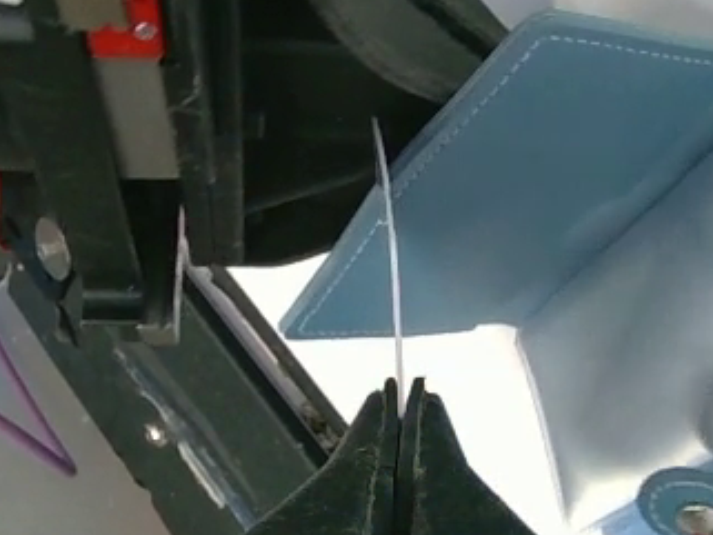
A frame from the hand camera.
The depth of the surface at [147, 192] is 0.152 m.
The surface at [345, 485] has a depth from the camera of 0.101 m.
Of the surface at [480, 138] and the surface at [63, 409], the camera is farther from the surface at [63, 409].
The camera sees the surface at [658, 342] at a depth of 0.187 m.
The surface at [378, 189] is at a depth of 0.162 m.
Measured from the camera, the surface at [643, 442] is 0.191 m away.
